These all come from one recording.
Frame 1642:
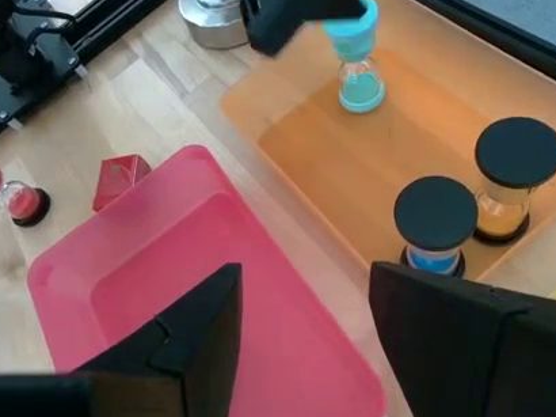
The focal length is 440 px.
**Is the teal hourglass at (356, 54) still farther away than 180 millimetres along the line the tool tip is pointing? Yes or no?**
yes

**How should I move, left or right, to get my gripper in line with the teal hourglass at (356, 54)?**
To grasp the teal hourglass at (356, 54), the jaws have to slide right.

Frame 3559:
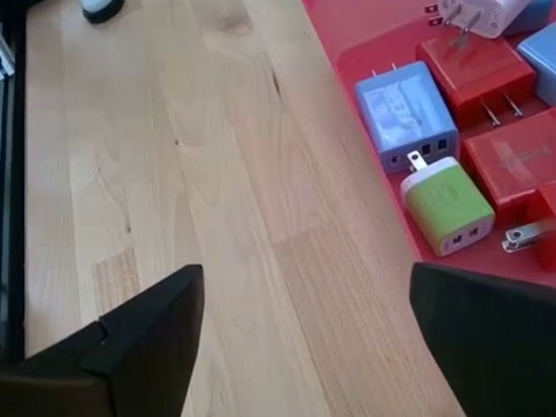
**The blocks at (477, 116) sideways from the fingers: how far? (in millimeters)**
Taken left-right from the claw, the blocks at (477, 116) are located 109 millimetres to the right.

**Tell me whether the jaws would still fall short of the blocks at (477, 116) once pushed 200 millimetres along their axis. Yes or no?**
no

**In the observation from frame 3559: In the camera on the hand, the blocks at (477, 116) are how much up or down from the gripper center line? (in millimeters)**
The tool-frame vertical offset from the gripper line to the blocks at (477, 116) comes out to 17 millimetres up.

